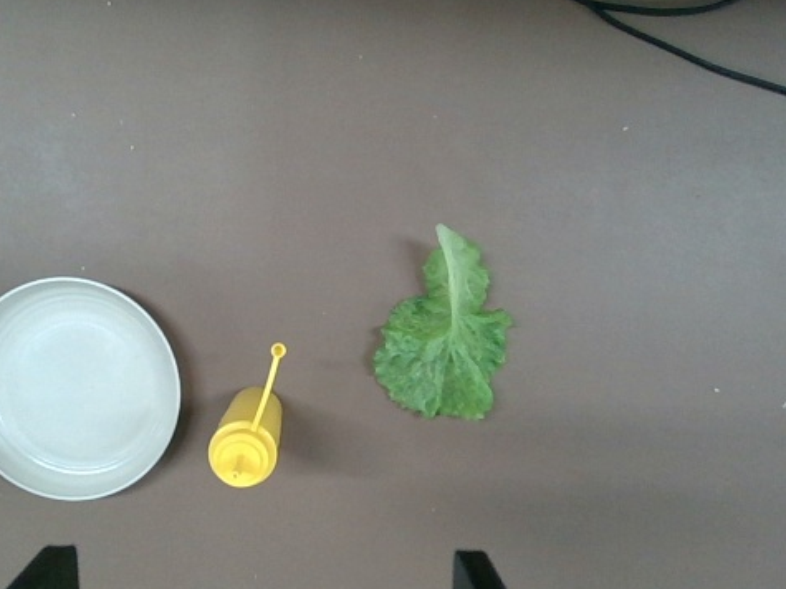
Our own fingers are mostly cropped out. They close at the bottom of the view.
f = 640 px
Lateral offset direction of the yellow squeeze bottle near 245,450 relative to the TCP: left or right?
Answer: left
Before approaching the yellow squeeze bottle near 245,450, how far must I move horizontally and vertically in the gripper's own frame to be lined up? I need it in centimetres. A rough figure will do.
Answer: left by 3; down by 5
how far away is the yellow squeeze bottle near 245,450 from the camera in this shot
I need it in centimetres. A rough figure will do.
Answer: 43
